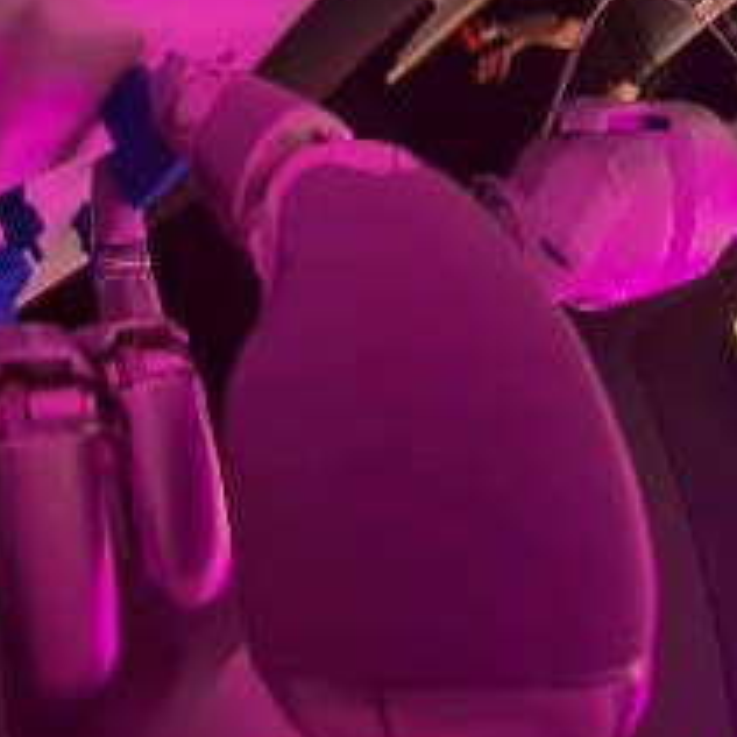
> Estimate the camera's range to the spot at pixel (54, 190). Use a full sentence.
Measured from the camera, the spot at pixel (54, 190) is 14.3 centimeters away.
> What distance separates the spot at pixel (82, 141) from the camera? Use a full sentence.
Looking through the camera, the spot at pixel (82, 141) is about 11.3 centimeters away.
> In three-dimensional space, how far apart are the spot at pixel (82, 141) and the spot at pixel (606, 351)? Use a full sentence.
The distance from the spot at pixel (82, 141) to the spot at pixel (606, 351) is 272.8 centimeters.
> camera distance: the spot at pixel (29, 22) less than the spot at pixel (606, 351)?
yes
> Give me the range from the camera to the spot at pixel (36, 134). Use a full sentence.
The spot at pixel (36, 134) appears at a camera distance of 8.8 centimeters.
